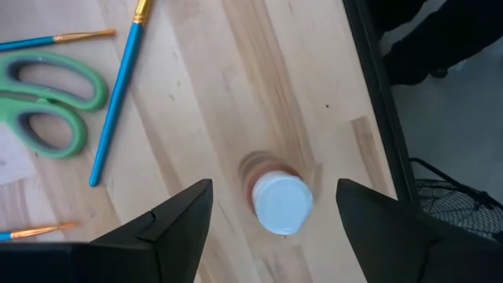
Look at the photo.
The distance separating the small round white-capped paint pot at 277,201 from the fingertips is 8 millimeters.
